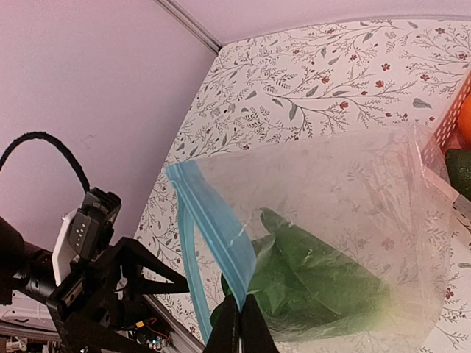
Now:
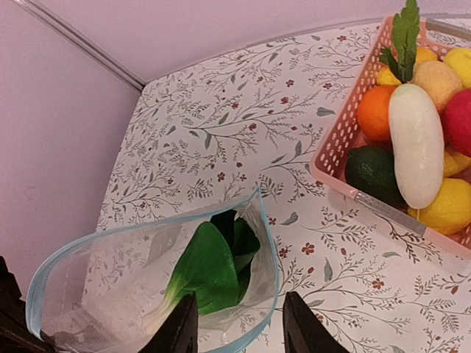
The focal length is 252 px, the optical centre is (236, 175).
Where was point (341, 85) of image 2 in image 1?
[439, 80]
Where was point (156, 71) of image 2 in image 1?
[235, 34]
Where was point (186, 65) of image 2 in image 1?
[270, 31]
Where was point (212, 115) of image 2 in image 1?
[299, 86]
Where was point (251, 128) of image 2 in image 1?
[342, 106]
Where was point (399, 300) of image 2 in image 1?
[463, 314]
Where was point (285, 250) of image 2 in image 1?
[364, 241]
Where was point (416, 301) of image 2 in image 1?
out of view
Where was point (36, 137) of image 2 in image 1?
[102, 85]
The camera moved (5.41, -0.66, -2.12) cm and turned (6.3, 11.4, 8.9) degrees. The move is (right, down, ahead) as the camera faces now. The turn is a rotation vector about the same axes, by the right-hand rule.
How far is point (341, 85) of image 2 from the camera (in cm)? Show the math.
Match in image 1: (439, 80)
Lens distortion: too large to triangulate
Depth ≈ 37.6 cm
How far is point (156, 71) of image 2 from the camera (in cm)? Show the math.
Match in image 1: (235, 34)
Lens distortion: too large to triangulate
Depth ≈ 71.3 cm
